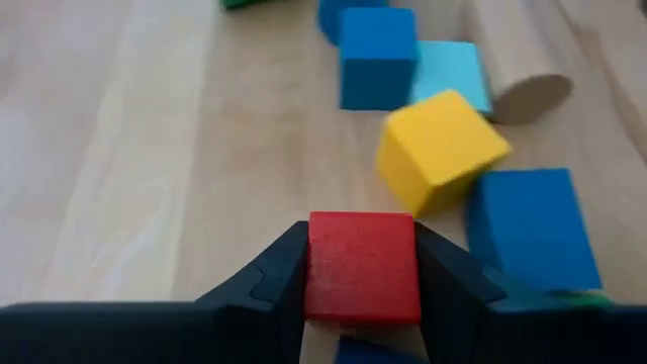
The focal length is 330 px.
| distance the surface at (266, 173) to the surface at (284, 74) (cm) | 5.5 |
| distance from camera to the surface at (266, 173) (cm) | 13.3 |
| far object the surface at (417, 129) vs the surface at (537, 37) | surface at (537, 37) |
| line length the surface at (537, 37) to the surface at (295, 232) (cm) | 12.2 |
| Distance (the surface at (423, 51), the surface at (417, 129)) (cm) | 5.1 |
